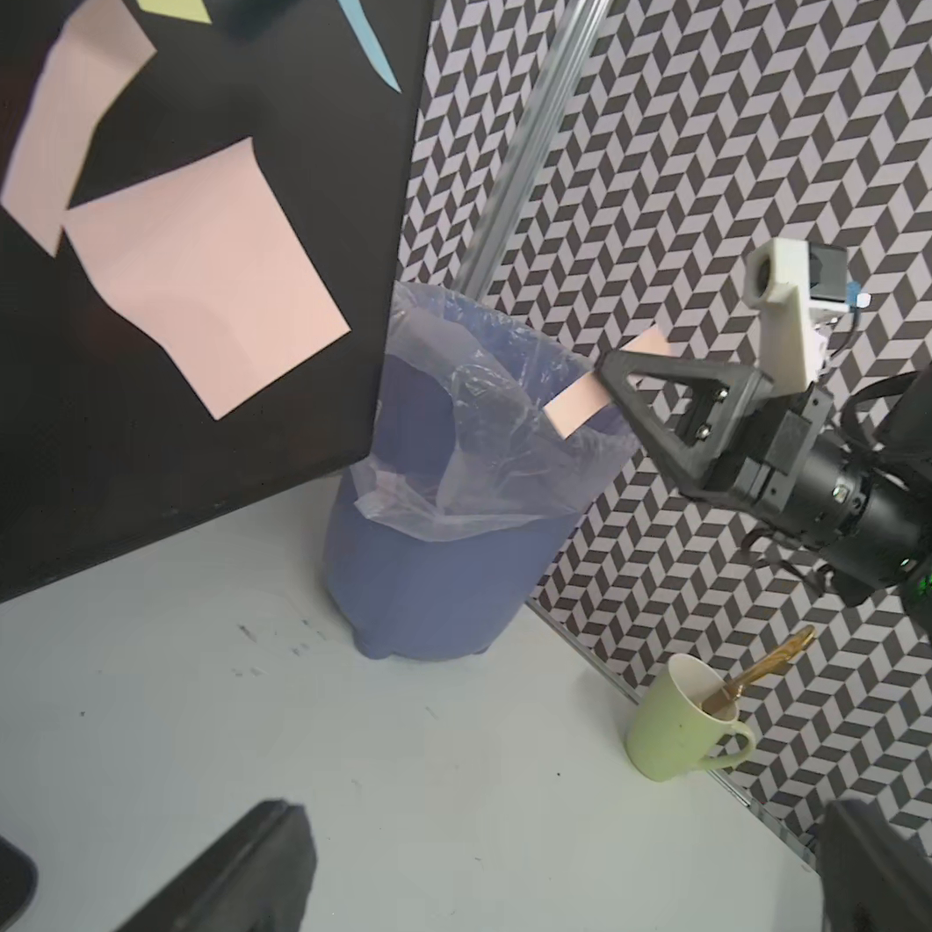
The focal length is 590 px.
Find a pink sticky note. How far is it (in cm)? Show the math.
Position in the image: (191, 253)
Endpoints: (130, 321), (295, 234)
Span in pixels = √((295 - 130)² + (321 - 234)²) = 187 px
Actual span ≈ 6.9 cm
Depth = focal length · actual span / span in pixels = 590 · 6.9 / 187 = 21.8 cm
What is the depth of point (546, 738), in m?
0.570
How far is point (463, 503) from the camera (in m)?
0.440
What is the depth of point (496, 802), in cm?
48.5
